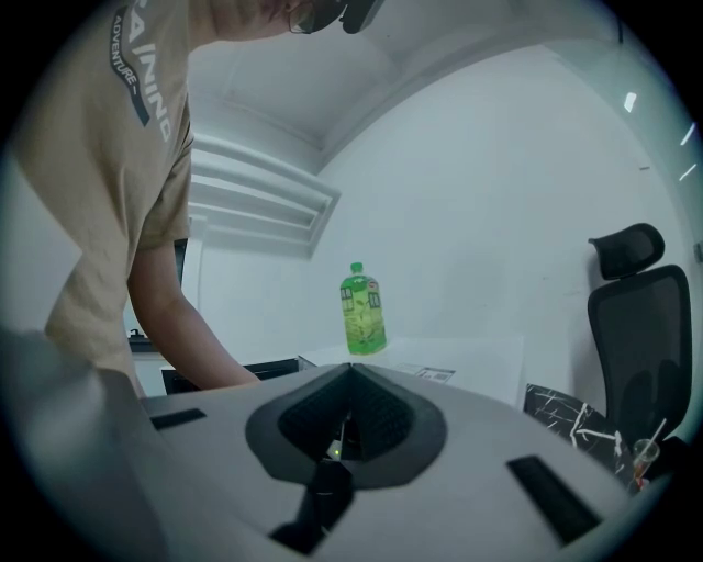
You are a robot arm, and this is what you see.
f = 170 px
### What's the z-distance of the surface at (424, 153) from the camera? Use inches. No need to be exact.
30

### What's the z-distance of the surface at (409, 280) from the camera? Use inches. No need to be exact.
33

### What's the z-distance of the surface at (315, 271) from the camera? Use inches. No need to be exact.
58

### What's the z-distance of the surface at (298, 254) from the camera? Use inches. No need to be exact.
59

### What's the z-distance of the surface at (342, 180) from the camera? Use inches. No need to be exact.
51

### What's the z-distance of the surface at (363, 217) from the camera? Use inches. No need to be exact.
43

